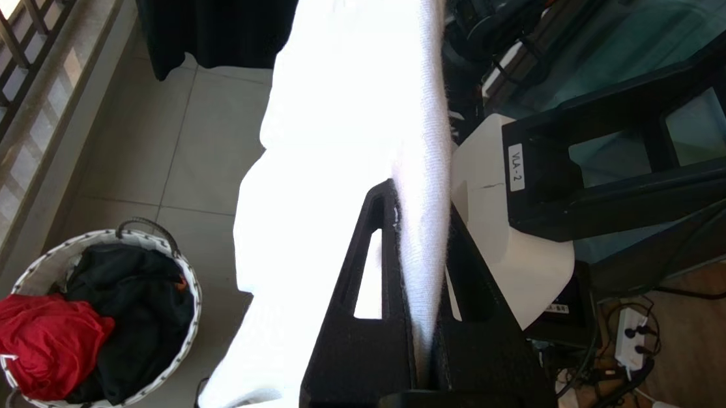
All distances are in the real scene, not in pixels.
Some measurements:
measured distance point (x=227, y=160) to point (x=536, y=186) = 1.35 m
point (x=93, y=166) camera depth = 1.36 m
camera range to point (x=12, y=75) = 1.06 m
